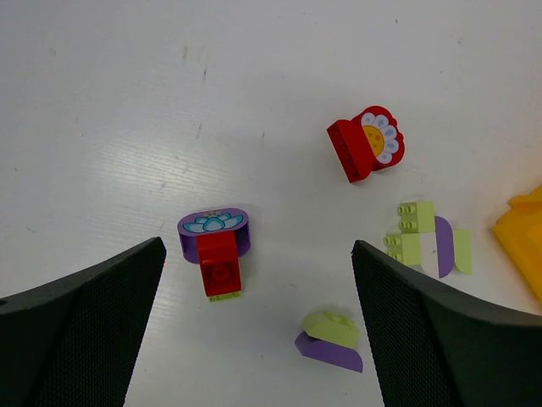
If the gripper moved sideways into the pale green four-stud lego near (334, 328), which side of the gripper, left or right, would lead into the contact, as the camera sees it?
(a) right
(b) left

a

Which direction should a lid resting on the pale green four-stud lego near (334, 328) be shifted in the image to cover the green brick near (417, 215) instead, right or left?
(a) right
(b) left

a

